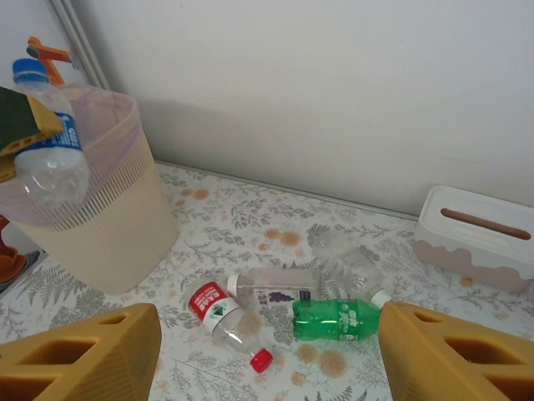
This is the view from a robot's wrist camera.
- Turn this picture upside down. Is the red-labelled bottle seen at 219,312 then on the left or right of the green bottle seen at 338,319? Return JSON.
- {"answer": "right"}
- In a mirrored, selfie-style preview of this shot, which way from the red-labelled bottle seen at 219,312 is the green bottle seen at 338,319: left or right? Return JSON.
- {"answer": "left"}
